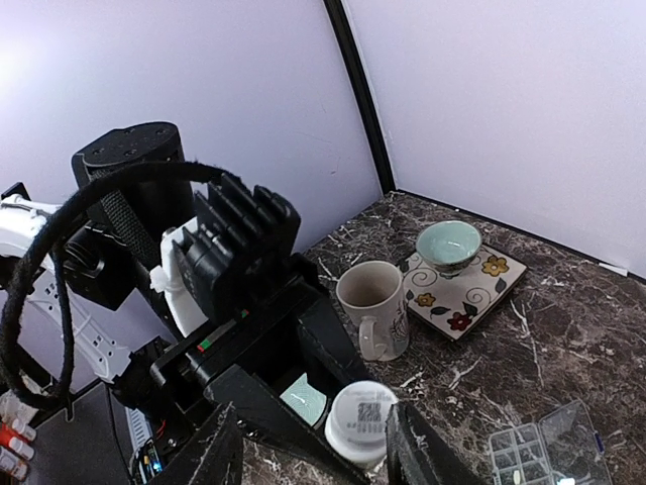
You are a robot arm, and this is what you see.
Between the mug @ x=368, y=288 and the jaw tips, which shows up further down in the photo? the jaw tips
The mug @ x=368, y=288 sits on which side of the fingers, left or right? right
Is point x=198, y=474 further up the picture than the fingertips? no
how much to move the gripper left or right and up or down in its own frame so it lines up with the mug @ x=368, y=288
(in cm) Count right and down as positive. 7.9, 18.7
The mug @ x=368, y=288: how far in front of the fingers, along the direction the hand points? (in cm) 36.1
